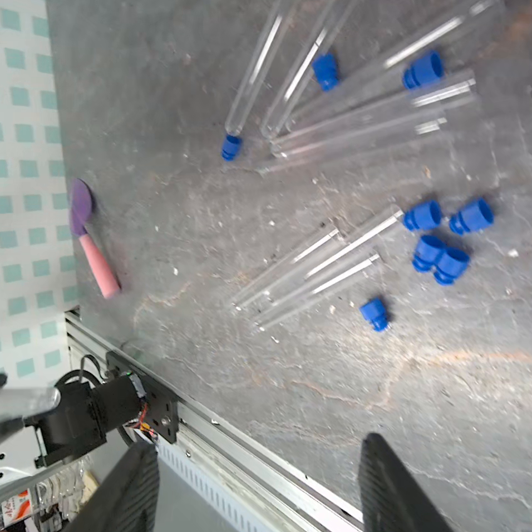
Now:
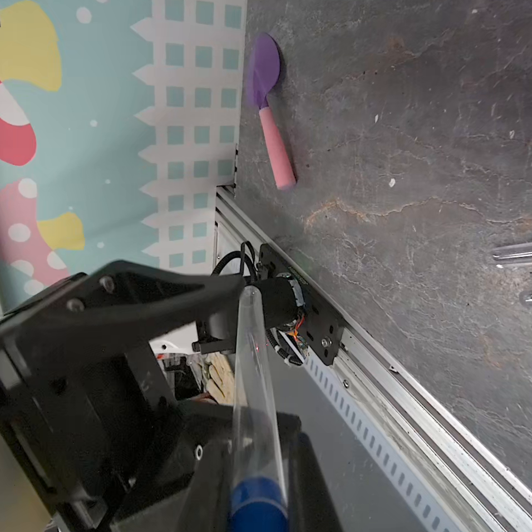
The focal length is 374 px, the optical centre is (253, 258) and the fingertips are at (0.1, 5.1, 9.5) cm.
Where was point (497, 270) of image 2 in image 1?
[239, 313]
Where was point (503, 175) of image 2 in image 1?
[224, 250]
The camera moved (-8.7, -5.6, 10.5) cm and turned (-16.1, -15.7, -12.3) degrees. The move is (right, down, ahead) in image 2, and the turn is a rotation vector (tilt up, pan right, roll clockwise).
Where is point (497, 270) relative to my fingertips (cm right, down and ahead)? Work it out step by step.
Match in image 1: (239, 313)
Lens distortion: small
Without the rotation = (239, 313) rotated by (16.1, 15.7, 12.3) degrees = (343, 214)
Parallax in x = 343 - 497 = -154 px
Pixels from centre = 343 - 253 = 90 px
Depth = (focal length · move right - pixels from centre · move ahead) / parallax = (374 · (-8.7) - 90 · 10.5) / (-154) = (-3253.8 - 945) / (-154) = -4198.8 / (-154) = 27.3 cm
Right of the camera = (x - centre x) · depth / focal length = (497 - 253) · 27.3 / 374 = 17.8 cm
Down from the camera = (y - centre y) · depth / focal length = (270 - 258) · 27.3 / 374 = 0.9 cm
From the fingertips = (right, down, depth) - fingertips = (17.8, 0.9, 27.3) - (0.1, 5.1, 9.5) = (17.7, -4.2, 17.8) cm
Between the fingers? no
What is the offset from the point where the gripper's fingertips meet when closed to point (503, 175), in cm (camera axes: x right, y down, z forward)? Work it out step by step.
Match in image 1: (224, 250)
Lens distortion: small
Without the rotation = (224, 250) rotated by (16.1, 15.7, 12.3) degrees = (343, 145)
Parallax in x = 343 - 503 = -160 px
Pixels from centre = 343 - 253 = 90 px
Depth = (focal length · move right - pixels from centre · move ahead) / parallax = (374 · (-8.7) - 90 · 10.5) / (-160) = (-3253.8 - 945) / (-160) = -4198.8 / (-160) = 26.2 cm
Right of the camera ≈ 17.5 cm
Down from the camera ≈ -5.4 cm
From the fingertips = (right, down, depth) - fingertips = (17.5, -5.4, 26.2) - (0.1, 5.1, 9.5) = (17.4, -10.5, 16.7) cm
Between the fingers? no
